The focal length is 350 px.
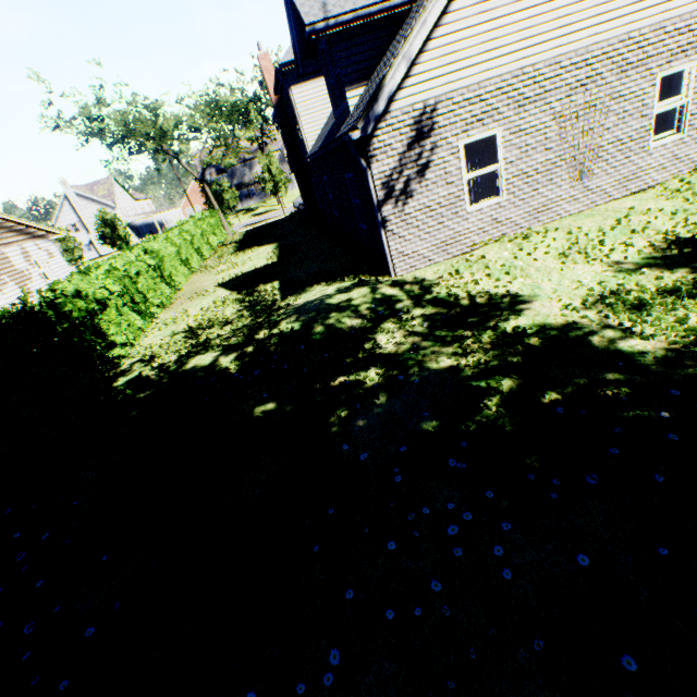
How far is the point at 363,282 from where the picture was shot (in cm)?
866

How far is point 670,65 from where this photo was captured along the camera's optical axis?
8.12m

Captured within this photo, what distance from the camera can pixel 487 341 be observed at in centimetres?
554

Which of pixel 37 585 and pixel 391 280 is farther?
pixel 391 280

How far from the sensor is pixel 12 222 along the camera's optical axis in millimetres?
21031

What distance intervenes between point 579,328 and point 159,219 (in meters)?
81.2

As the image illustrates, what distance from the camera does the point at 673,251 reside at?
622cm

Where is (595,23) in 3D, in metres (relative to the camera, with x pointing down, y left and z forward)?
(-6.95, -5.27, 7.45)

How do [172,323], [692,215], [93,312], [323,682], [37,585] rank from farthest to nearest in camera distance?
[172,323] → [93,312] → [692,215] → [37,585] → [323,682]

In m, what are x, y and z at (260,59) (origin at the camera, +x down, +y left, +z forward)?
(-14.91, 4.52, 17.97)

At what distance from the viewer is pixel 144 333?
11.7 meters

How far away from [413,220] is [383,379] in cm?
479

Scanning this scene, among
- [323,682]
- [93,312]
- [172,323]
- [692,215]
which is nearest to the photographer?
[323,682]

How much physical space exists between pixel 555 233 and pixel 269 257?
12667 mm

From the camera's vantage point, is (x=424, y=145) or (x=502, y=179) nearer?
(x=424, y=145)

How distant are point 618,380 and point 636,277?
2966 millimetres

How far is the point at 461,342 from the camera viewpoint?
5.72m

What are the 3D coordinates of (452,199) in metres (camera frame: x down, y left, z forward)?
(-3.59, -2.51, 8.42)

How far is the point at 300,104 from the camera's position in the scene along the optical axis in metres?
15.3

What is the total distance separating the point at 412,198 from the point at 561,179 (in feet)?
12.9

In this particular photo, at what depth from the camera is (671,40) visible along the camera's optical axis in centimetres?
790

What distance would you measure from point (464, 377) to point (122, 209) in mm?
75870

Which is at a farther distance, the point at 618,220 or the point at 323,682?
the point at 618,220
